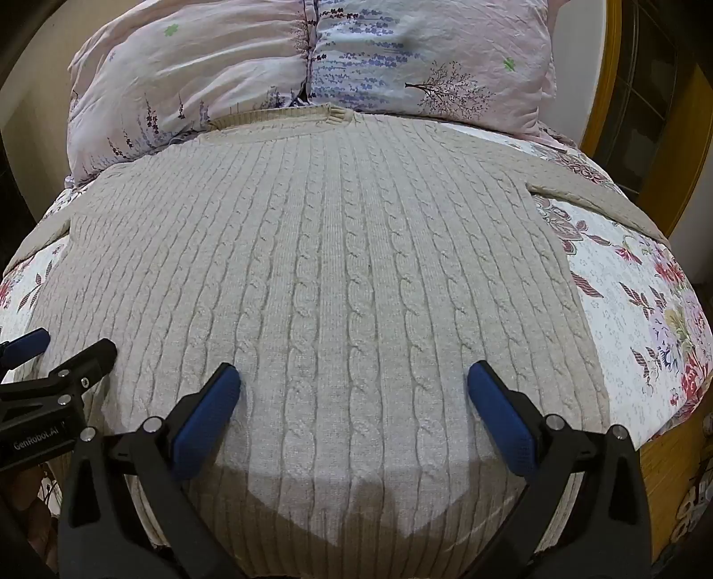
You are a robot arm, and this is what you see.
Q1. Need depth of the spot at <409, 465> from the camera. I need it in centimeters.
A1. Depth: 8.2 cm.

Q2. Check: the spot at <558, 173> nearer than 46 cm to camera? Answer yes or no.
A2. yes

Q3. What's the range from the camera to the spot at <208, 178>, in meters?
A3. I'd say 0.209 m.

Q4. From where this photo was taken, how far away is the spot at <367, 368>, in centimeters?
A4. 10.7 cm.

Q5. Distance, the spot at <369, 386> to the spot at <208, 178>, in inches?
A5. About 8.8 in apart.

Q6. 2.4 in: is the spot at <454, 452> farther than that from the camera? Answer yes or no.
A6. yes

